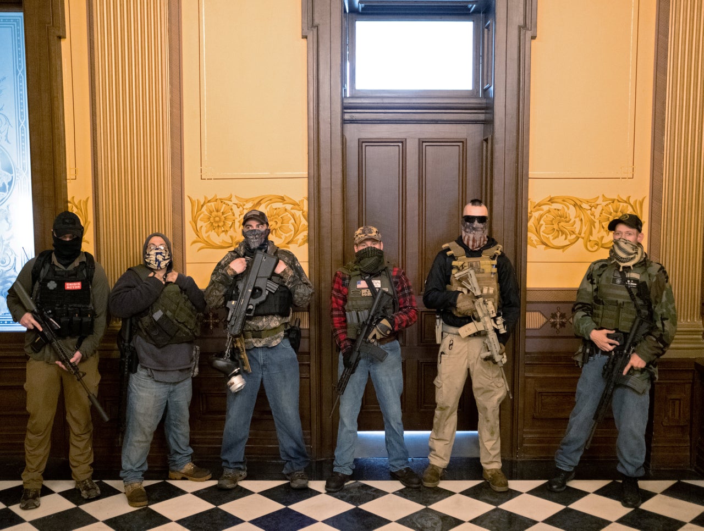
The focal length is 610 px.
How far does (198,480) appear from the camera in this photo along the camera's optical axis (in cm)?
371

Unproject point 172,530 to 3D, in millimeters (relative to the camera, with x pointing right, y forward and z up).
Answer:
(-915, 3104, -1353)

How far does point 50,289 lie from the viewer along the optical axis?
3422 millimetres

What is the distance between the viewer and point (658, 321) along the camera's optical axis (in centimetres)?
338

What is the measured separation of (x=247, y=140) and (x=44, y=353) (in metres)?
1.77

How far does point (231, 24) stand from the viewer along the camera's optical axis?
3932 mm

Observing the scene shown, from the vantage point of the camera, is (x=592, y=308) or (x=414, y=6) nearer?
(x=592, y=308)

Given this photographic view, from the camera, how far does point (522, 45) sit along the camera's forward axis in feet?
12.8

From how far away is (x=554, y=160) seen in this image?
4008 millimetres

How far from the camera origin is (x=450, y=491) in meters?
3.55

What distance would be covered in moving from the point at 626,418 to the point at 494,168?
1708mm

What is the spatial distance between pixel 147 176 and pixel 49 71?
895 millimetres

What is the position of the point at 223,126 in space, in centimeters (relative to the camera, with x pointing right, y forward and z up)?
(-84, 398, 91)

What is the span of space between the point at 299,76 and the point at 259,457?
253 cm

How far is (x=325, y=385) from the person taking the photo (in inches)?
160

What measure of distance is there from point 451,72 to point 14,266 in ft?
10.9

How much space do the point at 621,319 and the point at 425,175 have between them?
1.62m

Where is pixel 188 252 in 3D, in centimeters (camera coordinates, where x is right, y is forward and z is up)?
(-108, 402, 9)

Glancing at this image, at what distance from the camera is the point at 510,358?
4047 millimetres
